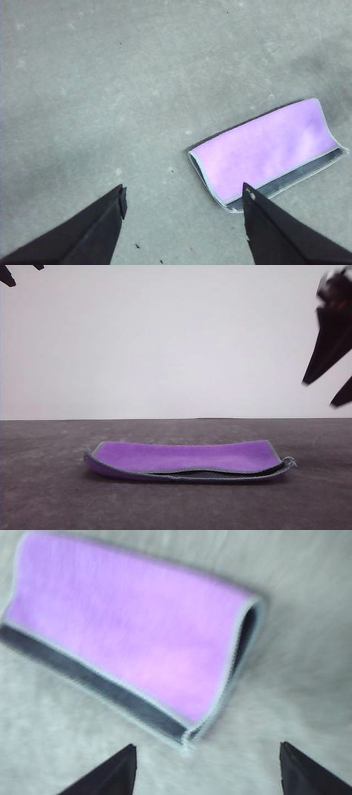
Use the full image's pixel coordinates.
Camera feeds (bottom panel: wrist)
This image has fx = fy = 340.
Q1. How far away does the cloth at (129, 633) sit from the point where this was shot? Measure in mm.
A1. 275

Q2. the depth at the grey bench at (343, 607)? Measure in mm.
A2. 198

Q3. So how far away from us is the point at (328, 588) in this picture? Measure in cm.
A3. 20.5

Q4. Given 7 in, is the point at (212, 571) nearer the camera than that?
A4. No

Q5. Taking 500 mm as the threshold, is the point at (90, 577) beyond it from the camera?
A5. No

